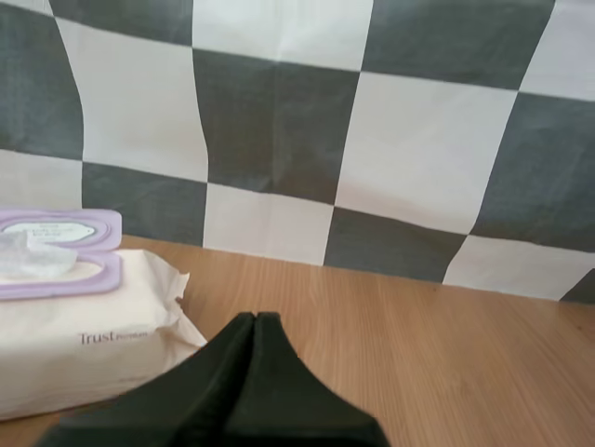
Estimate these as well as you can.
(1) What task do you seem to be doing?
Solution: I seem to be pulling a wipe out of the packet, or about to handle the packet.
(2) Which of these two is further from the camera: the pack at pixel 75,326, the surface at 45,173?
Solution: the surface at 45,173
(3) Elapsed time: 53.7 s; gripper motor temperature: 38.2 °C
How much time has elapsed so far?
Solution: 53.7 seconds have elapsed so far.
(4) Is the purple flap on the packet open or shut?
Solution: Open
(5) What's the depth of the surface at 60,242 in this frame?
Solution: 0.304 m
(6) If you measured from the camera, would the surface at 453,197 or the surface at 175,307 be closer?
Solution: the surface at 175,307
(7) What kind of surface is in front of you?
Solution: A brown wood-grain tabletop
